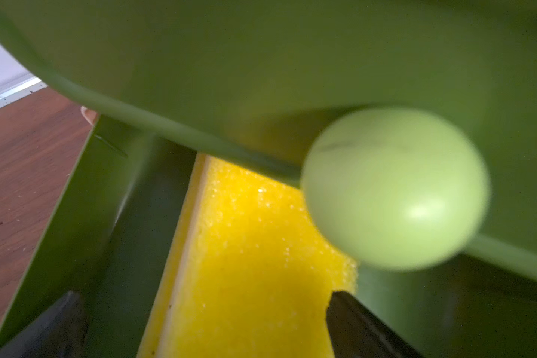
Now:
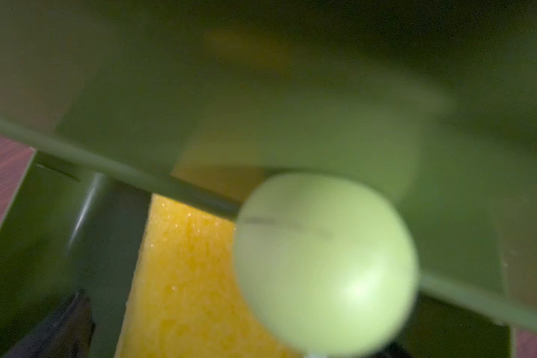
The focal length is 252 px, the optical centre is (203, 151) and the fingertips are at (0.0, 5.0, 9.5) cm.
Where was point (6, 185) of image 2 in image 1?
[55, 166]
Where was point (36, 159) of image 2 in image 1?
[94, 132]
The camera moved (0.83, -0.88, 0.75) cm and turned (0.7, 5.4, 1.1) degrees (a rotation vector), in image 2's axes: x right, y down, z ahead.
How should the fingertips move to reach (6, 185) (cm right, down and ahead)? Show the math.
Match in image 1: (55, 166)
Lens distortion: small
Without the rotation = (55, 166) rotated by (-0.7, -5.4, -1.1) degrees = (21, 173)
Parallax in x = 21 - 6 = 15 px
Pixels from centre = 21 - 203 = -182 px
Depth = (focal length * move right - pixels from centre * move ahead) / parallax = (252 * 0.83 - (-182) * 0.75) / 15 = (209.16 - (-136.5)) / 15 = 345.66 / 15 = 23.0 cm
Right of the camera: about -18.0 cm
Down from the camera: about 2.8 cm
From the fingertips = (right, down, depth) - fingertips = (-18.0, 2.8, 23.0) - (0.0, 5.0, 9.5) = (-18.0, -2.2, 13.5) cm
Would closing now pinch that exact spot? no
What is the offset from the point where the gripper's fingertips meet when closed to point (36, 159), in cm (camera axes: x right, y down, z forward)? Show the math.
Match in image 1: (94, 132)
Lens distortion: small
Without the rotation = (94, 132) rotated by (-0.7, -5.4, -1.1) degrees = (64, 137)
Parallax in x = 64 - 36 = 28 px
Pixels from centre = 64 - 203 = -139 px
Depth = (focal length * move right - pixels from centre * move ahead) / parallax = (252 * 0.83 - (-139) * 0.75) / 28 = (209.16 - (-104.25)) / 28 = 313.41 / 28 = 11.2 cm
Right of the camera = (x - centre x) * depth / focal length = (36 - 203) * 11.2 / 252 = -7.4 cm
Down from the camera = (y - centre y) * depth / focal length = (159 - 151) * 11.2 / 252 = 0.4 cm
From the fingertips = (right, down, depth) - fingertips = (-7.4, 0.4, 11.2) - (0.0, 5.0, 9.5) = (-7.4, -4.6, 1.7) cm
Would closing now pinch that exact spot? no
